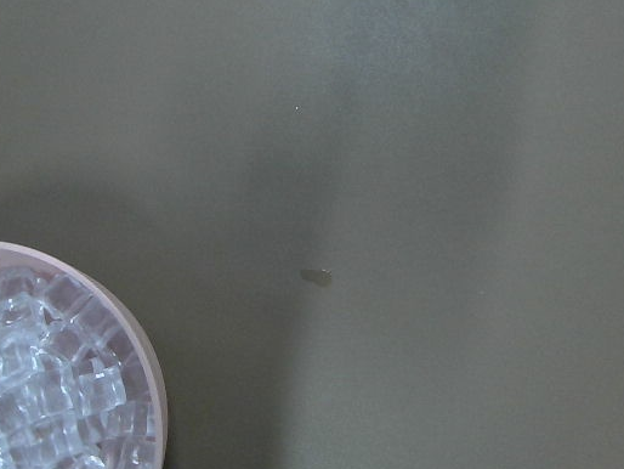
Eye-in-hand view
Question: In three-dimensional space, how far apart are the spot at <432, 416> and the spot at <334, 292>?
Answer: The direct distance between the spot at <432, 416> and the spot at <334, 292> works out to 10.3 centimeters.

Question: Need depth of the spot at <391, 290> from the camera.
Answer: The distance between the lens and the spot at <391, 290> is 37.9 centimeters.

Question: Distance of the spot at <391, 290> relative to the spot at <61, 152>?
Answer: Between the spot at <61, 152> and the spot at <391, 290>, the distance is 24.9 centimeters.

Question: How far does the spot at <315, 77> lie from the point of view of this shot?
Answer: The camera is separated from the spot at <315, 77> by 39.0 centimeters.

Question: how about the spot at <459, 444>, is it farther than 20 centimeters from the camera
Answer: yes

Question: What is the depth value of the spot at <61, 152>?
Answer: The spot at <61, 152> appears at a camera distance of 38.8 centimeters.

